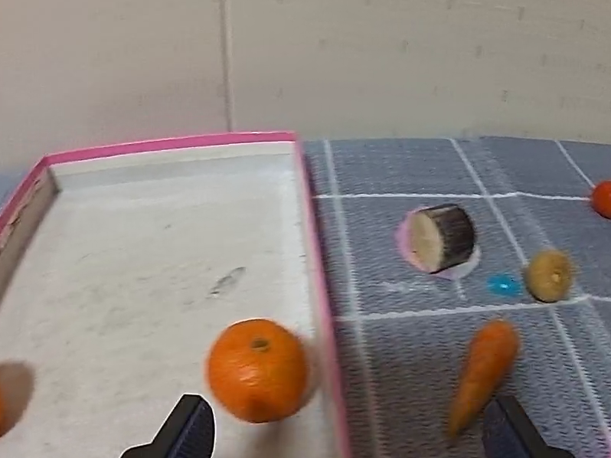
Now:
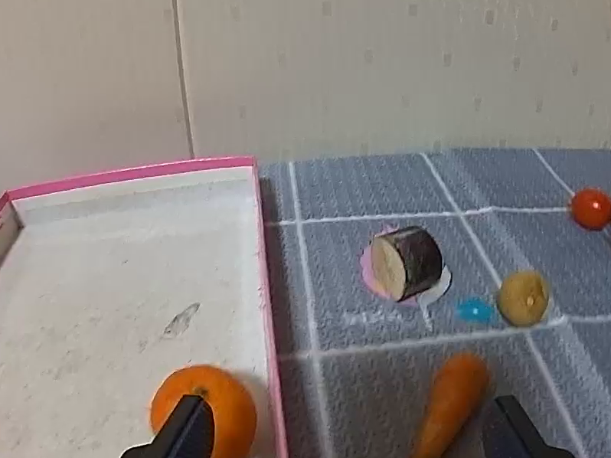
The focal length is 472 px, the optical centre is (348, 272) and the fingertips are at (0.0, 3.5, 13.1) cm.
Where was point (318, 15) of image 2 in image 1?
[359, 4]
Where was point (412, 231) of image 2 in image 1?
[449, 208]
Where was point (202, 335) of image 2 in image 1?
[248, 297]
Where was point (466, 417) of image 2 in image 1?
[499, 379]
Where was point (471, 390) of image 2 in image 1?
[503, 355]
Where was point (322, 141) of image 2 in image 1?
[357, 122]
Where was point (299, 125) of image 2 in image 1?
[336, 106]
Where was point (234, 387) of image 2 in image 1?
[283, 344]
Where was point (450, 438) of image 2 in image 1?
[484, 399]
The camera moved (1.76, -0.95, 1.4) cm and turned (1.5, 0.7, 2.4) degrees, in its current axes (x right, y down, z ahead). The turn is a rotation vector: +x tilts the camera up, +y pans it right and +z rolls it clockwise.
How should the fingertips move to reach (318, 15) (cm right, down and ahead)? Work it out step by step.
In image 1: (359, 4)
Lens distortion: too large to triangulate
Estimated depth ≈ 28.8 cm
Right of the camera ≈ -2.1 cm
Down from the camera ≈ -17.6 cm
From the fingertips = (right, down, depth) − fingertips = (-2.1, -17.6, 28.8) − (0.0, 3.5, 13.1) = (-2.1, -21.1, 15.7) cm
Between the fingers? no
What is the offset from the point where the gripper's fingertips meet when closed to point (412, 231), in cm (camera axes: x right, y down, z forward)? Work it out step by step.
In image 1: (449, 208)
Lens distortion: too large to triangulate
Estimated depth ≈ 23.2 cm
Right of the camera = (x − centre x) × depth / focal length = (412 − 348) × 23.2 / 472 = 3.1 cm
Down from the camera = (y − centre y) × depth / focal length = (231 − 272) × 23.2 / 472 = -2.0 cm
From the fingertips = (right, down, depth) − fingertips = (3.1, -2.0, 23.2) − (0.0, 3.5, 13.1) = (3.1, -5.5, 10.1) cm
Between the fingers? no
